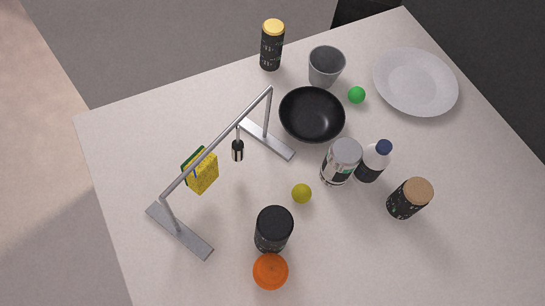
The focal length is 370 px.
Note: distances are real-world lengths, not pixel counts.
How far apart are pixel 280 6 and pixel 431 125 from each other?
693 millimetres

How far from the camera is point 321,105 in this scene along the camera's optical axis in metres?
0.896

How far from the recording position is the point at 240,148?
0.717 meters

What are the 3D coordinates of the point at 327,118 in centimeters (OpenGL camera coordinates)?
(13.2, 8.4, -88.8)

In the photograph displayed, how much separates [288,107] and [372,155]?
24.5cm

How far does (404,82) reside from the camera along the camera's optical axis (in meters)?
0.962

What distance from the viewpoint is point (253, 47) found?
1.416 metres

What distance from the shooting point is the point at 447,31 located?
0.993 m

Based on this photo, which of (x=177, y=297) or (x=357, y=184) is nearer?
(x=177, y=297)

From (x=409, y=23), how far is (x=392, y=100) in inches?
11.83

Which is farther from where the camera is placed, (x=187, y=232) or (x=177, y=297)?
(x=187, y=232)

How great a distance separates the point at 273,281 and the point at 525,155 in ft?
2.264

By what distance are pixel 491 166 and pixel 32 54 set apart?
7.061 feet

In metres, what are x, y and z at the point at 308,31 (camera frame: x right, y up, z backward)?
(0.146, 0.492, -1.491)

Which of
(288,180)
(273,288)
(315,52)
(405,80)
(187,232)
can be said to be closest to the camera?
(273,288)

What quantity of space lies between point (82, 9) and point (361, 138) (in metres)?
0.787

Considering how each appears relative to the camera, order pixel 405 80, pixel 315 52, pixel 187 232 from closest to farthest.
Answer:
pixel 187 232 < pixel 315 52 < pixel 405 80

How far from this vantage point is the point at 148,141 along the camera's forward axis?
32.66 inches

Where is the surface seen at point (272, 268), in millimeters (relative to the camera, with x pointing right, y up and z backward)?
(1, -205, -659)

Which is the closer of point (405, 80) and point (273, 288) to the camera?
point (273, 288)

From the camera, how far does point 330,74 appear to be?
86.1 cm

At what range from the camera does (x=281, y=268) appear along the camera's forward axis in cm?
67.1

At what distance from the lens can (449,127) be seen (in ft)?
2.997
